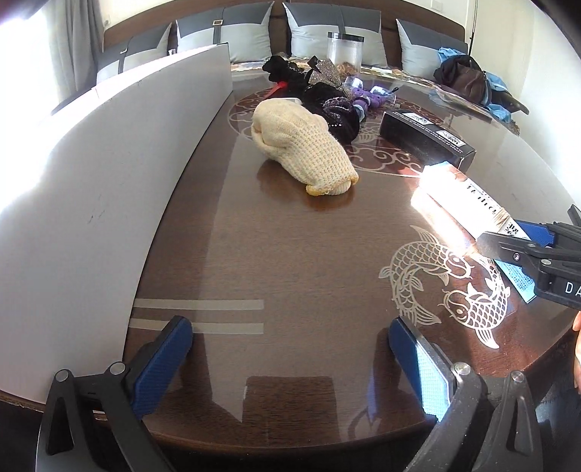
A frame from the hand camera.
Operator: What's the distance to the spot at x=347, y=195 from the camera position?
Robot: 17.2 centimetres
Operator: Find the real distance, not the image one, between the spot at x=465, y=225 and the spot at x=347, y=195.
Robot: 10.3 centimetres
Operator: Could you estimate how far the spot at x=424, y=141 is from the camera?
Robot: 19.4 centimetres
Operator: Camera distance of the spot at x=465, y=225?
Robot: 15.1 centimetres
